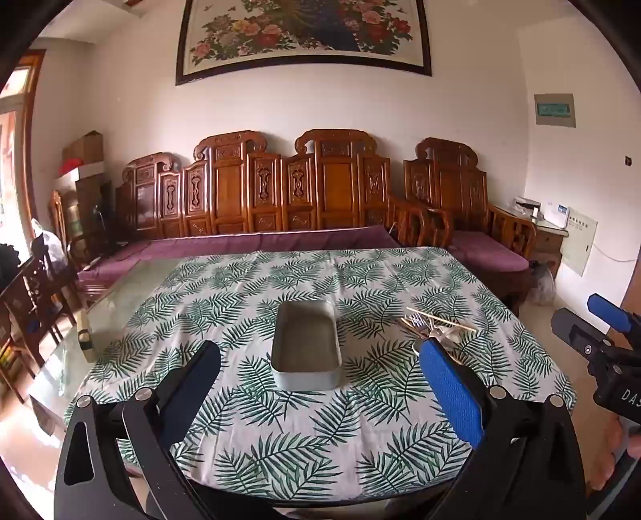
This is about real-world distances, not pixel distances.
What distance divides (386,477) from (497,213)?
5.753 ft

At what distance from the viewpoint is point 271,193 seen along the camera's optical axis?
1.483 m

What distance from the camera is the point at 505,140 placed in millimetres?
1363

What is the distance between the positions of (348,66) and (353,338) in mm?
1651

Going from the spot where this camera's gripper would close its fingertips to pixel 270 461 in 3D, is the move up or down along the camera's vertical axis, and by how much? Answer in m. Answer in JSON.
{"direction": "down", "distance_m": 0.239}

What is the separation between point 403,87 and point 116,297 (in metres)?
1.952

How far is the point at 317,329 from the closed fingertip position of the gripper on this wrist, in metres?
0.417

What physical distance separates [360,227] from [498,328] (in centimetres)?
112.0

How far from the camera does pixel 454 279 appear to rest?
733 millimetres

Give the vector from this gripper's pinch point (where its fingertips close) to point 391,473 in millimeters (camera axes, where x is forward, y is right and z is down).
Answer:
(121, 100, 249)

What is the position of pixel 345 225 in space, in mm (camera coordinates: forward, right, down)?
(1547, 160, -297)

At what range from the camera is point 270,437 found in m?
0.313

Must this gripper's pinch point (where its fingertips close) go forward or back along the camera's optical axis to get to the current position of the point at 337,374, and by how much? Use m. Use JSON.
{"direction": "forward", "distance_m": 0.256}

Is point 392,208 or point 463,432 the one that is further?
point 392,208

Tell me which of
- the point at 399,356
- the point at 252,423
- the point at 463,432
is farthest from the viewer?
the point at 399,356

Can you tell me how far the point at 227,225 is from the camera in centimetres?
152.1

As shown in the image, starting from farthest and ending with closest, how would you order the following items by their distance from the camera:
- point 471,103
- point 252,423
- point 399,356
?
1. point 471,103
2. point 399,356
3. point 252,423

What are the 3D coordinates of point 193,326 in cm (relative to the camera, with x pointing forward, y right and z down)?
(54.2, -31.3, 13.4)

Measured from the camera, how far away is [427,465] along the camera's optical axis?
0.252 meters

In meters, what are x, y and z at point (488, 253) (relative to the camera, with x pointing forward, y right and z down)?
(1.135, 0.929, -0.106)

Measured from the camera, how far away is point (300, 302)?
1.830 ft

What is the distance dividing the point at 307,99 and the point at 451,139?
3.409ft

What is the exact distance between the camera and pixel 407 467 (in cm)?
25.4

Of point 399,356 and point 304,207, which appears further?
point 304,207

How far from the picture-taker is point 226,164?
142.0cm

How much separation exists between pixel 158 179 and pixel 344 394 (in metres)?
1.827

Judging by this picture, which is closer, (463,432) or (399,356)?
(463,432)
